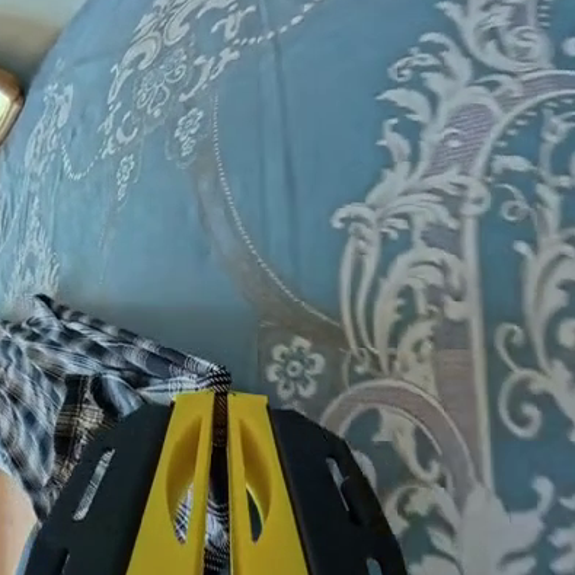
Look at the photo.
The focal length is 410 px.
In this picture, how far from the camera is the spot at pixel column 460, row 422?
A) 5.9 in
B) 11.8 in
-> A
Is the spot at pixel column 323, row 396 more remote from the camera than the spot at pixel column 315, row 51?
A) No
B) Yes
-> A
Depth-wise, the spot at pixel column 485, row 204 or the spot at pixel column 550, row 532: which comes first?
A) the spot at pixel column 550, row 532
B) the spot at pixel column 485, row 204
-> A
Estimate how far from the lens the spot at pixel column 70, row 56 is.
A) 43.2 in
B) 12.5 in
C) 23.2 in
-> C
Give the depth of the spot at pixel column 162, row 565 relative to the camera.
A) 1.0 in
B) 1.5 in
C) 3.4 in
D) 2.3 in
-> D
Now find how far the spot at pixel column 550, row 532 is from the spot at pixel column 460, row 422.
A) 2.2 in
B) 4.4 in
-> A
